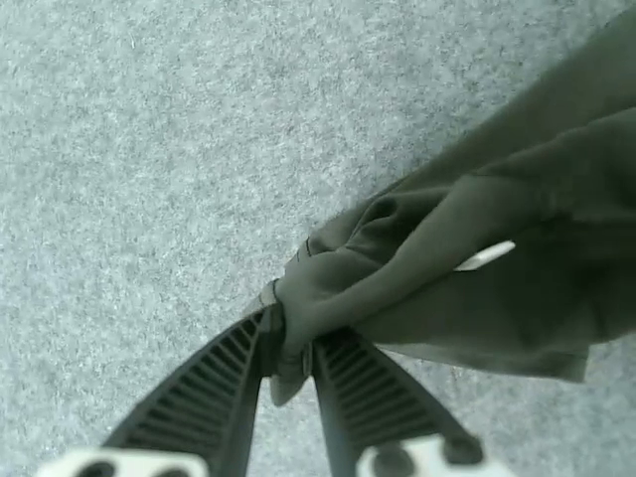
<question>Please tell me the depth of point (275, 112) as seen from the camera. Use inches.</question>
<answer>10.6 in.</answer>
<question>Which is the more faraway one, point (499, 395) or point (29, 160)?</question>
<answer>Point (29, 160).</answer>
<question>Which is further off, point (235, 102) or point (555, 432)?</question>
<answer>Point (235, 102).</answer>
<question>Is point (167, 305) out past 15 in from the camera? Yes or no?</question>
<answer>No.</answer>
